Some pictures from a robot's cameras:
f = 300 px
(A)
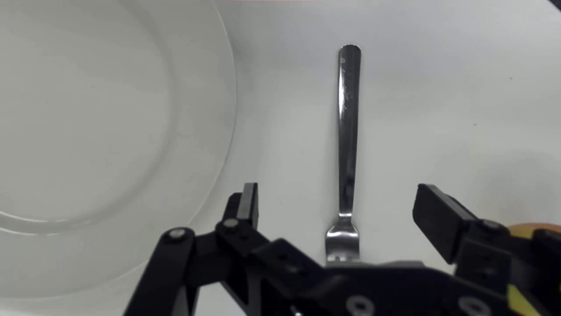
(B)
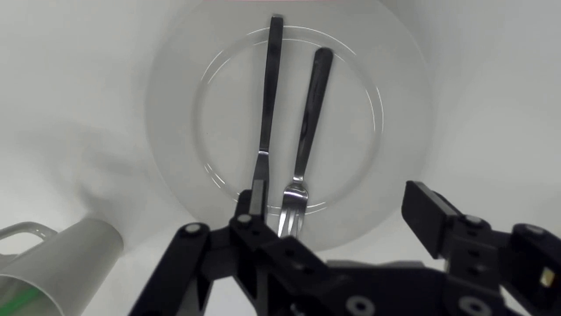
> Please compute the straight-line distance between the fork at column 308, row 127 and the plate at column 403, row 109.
Roughly 83 millimeters
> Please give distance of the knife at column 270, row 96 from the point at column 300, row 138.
Roughly 50 millimeters
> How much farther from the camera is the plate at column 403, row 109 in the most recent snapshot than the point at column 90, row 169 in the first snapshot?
53 millimeters
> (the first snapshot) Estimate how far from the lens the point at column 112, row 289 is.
Roughly 204 millimeters
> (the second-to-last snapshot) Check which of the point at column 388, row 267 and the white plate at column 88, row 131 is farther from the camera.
The white plate at column 88, row 131
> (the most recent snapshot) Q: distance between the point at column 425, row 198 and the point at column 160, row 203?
Roughly 280 millimeters
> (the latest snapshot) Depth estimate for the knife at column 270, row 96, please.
Roughly 265 millimeters
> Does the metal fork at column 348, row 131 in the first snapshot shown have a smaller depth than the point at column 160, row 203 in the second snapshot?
Yes
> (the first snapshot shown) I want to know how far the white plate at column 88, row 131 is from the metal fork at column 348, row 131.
Roughly 182 millimeters
